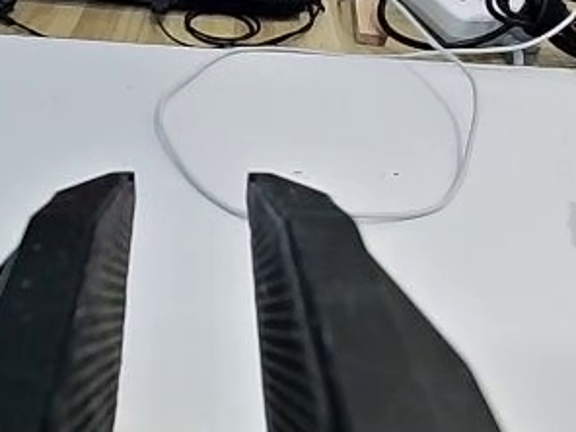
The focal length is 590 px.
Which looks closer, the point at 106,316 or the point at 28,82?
the point at 106,316

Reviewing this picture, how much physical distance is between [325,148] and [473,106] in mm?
123

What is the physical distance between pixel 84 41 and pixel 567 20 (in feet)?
1.199

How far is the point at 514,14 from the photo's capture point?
0.484 meters

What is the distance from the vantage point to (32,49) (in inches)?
16.40

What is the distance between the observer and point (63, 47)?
0.424 m

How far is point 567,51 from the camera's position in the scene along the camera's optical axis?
0.497 m

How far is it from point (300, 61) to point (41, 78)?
0.193 metres

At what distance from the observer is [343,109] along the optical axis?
409 millimetres

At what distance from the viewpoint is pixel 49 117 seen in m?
0.359

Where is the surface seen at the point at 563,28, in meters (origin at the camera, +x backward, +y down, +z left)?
(-0.476, -0.143, -0.204)

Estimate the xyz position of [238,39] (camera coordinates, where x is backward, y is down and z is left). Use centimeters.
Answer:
(-47.7, -14.6, 4.1)

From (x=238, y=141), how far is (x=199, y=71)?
88mm

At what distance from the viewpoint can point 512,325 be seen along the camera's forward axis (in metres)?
0.294

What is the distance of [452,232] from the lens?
1.097 ft

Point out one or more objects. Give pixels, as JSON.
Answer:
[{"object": "white cable", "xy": [160, 121]}]

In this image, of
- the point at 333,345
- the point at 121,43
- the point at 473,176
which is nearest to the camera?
the point at 333,345

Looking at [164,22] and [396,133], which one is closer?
[396,133]
